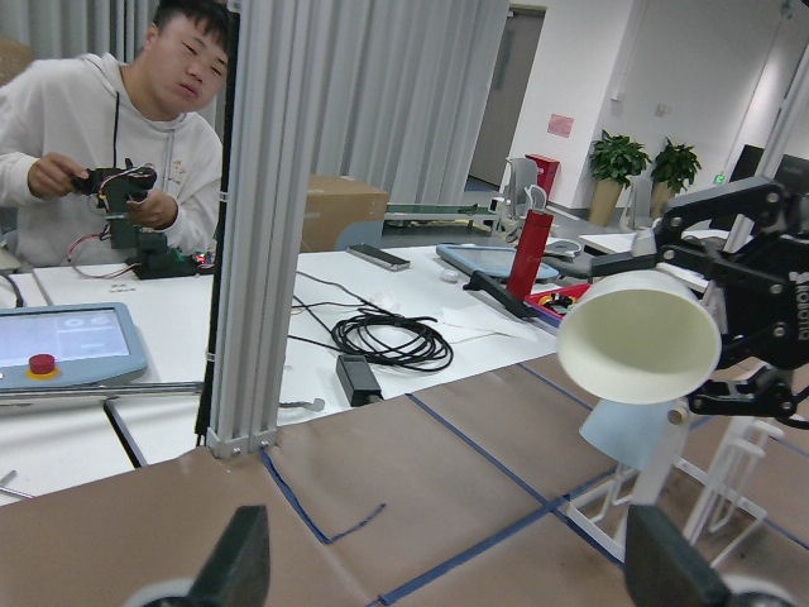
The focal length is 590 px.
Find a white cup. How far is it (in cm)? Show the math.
Position in the image: (638, 342)
Edge pixels: (590, 286), (682, 396)
Size in pixels = √((682 - 590)² + (396 - 286)²) = 143 px
Actual size ≈ 8.8 cm
Depth = focal length × actual size / size in pixels = 590 × 8.8 / 143 = 36.3 cm
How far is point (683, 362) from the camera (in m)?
0.36
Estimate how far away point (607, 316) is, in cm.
37.6
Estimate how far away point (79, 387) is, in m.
0.73
